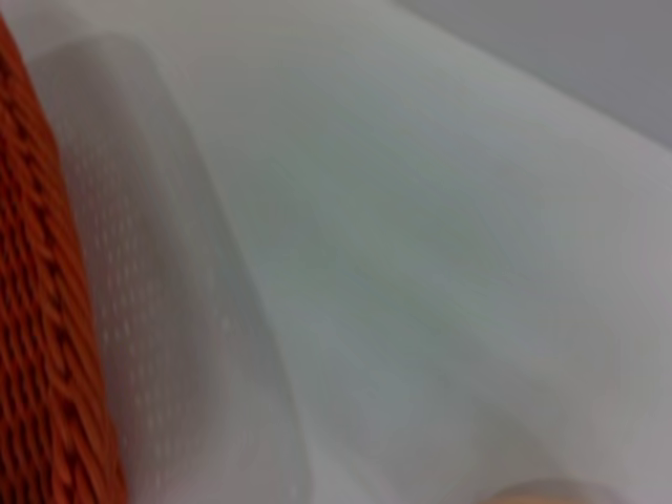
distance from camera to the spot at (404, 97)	335 millimeters
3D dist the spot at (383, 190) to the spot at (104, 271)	140 millimeters
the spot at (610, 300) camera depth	290 millimeters
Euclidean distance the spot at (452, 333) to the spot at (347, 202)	82 millimeters
